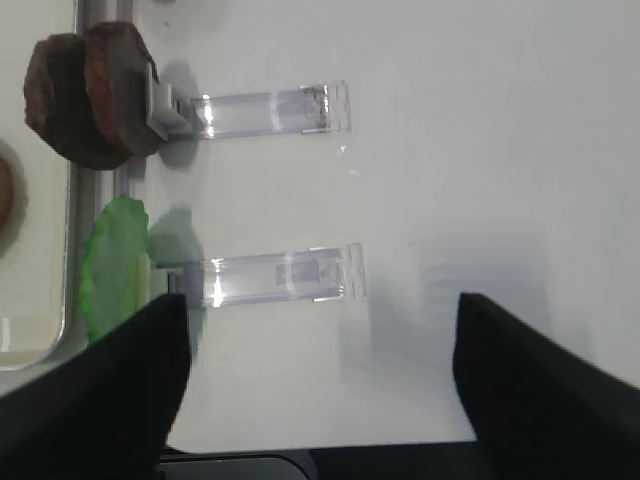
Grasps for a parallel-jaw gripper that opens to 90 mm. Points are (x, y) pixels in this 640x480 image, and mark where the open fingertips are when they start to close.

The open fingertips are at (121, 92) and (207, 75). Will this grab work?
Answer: No

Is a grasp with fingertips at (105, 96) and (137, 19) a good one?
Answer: No

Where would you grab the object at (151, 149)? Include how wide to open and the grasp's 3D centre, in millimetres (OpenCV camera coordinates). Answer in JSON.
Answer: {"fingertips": [[117, 152], [134, 17]], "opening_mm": 90, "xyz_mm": [-123, -89, 308]}

